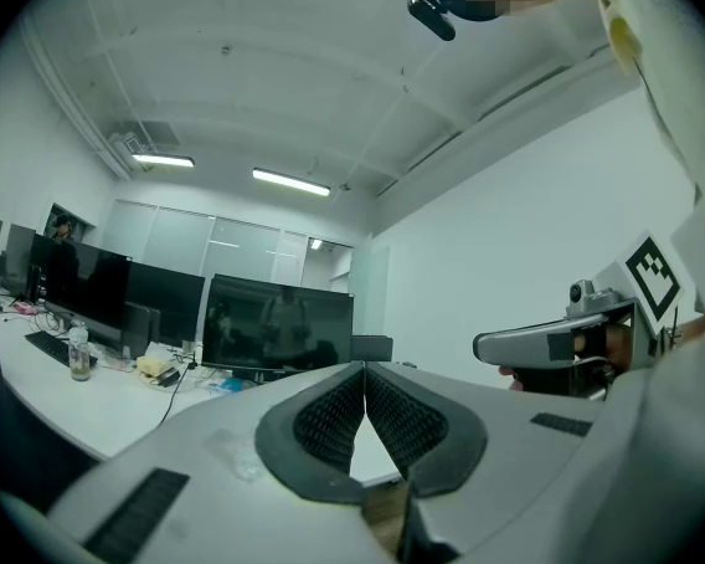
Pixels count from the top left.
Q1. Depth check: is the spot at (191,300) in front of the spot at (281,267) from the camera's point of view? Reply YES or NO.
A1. YES

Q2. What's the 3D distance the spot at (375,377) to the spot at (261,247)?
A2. 11.0 feet

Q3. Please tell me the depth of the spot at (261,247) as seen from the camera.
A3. 9.8 feet

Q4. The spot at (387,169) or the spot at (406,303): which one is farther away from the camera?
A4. The spot at (387,169)

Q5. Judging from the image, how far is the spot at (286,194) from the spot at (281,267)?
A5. 4.5 feet

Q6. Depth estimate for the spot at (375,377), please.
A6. 0.3 feet

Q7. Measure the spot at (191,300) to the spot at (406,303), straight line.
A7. 7.0 feet

